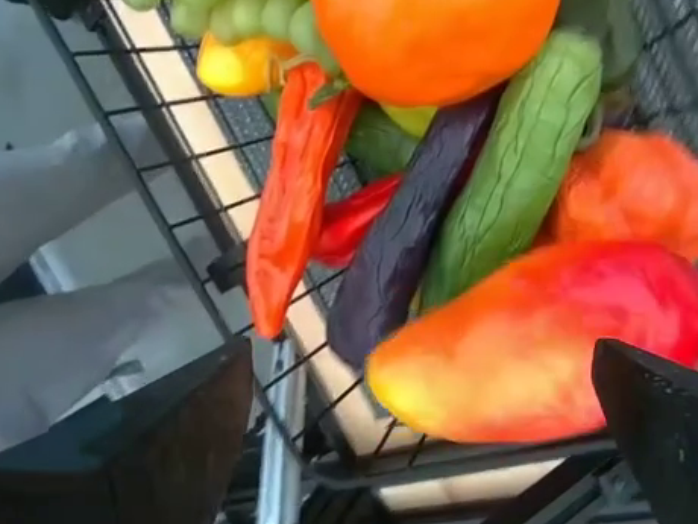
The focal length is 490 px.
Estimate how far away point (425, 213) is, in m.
0.199
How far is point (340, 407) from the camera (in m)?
0.377
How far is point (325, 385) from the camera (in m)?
0.376
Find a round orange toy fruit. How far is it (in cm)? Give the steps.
Position in the image: (427, 49)
Opposite edges: (333, 51), (536, 51)
Size in pixels = 536 - 333 = 203 px
Physical size ~ 6.2 cm
Depth = focal length * physical size / size in pixels = 490 * 6.2 / 203 = 15.0 cm
